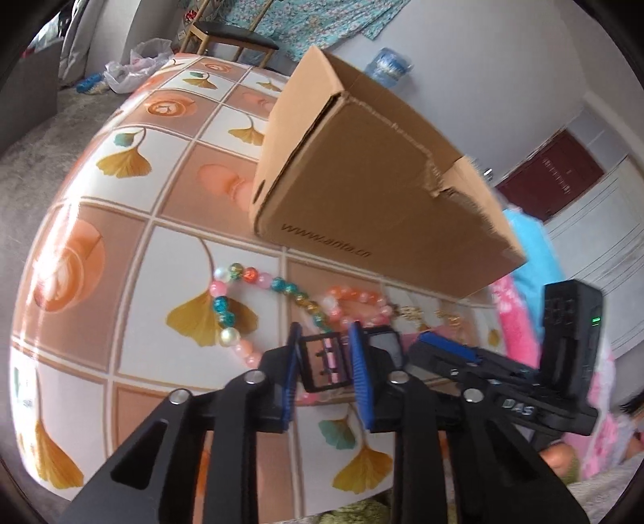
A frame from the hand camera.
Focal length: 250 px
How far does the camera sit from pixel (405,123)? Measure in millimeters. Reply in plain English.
Depth: 306 mm.

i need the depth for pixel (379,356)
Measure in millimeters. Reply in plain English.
I'd say 93 mm.

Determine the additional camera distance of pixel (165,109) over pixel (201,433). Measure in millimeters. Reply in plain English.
120 mm behind.

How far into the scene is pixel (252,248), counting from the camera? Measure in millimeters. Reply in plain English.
It's 171 mm away.

